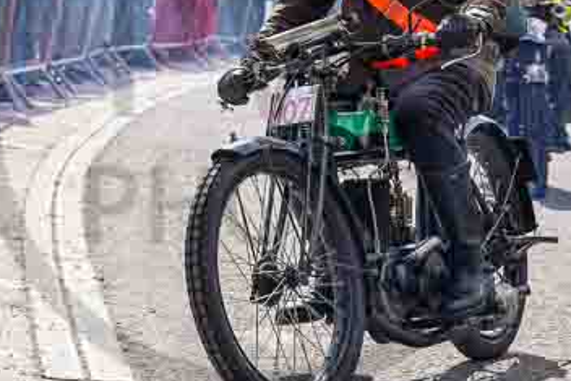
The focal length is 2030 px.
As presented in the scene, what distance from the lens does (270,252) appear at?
6.13 metres

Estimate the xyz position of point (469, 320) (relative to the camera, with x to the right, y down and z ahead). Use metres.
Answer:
(0.61, 0.43, 6.78)

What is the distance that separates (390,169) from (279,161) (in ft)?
1.97

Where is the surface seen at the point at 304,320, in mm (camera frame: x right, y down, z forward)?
(56, 393, 6185)

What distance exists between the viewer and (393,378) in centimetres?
710

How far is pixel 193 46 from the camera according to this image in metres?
25.8

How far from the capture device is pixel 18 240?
9.57 meters

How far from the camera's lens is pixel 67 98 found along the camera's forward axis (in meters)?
17.9

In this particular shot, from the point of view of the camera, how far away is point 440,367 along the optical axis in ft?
24.2

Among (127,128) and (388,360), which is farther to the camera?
(127,128)

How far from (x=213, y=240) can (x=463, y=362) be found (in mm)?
1895

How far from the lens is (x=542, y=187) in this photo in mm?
13253

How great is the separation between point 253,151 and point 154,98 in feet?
43.2

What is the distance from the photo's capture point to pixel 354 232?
20.8 feet

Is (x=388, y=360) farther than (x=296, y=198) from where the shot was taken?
Yes

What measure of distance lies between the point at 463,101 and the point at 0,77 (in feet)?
30.7

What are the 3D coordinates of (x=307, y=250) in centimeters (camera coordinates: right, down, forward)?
(7, 18, 619)

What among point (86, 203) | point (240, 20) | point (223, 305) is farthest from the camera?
point (240, 20)

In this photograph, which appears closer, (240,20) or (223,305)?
(223,305)

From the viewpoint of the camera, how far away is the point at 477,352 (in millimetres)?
7414

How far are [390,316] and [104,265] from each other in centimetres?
296

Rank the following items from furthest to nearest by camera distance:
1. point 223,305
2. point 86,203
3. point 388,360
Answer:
point 86,203, point 388,360, point 223,305

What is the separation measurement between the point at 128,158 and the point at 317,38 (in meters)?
7.50
